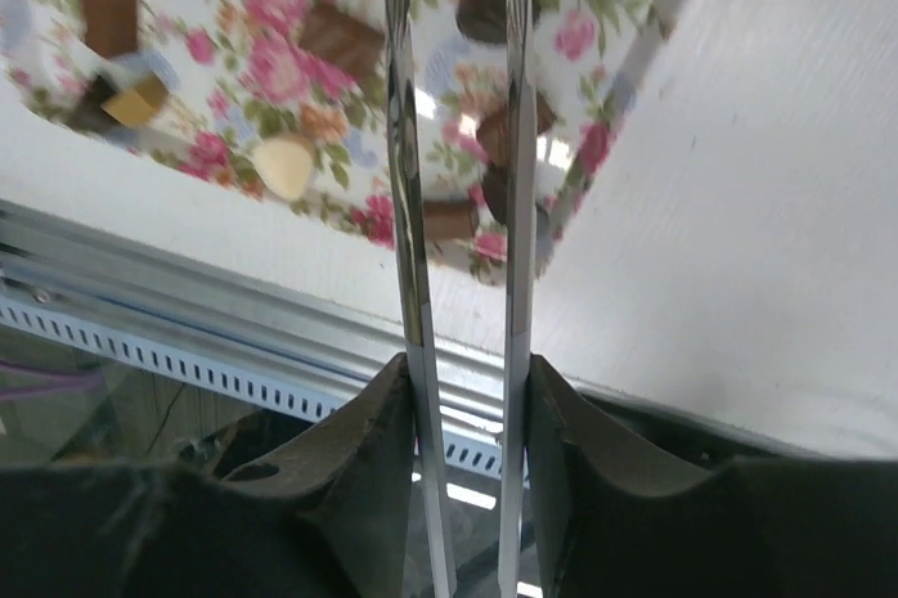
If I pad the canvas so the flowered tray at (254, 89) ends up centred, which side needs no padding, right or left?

Right

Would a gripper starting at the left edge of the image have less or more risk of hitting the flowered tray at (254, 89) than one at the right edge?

More

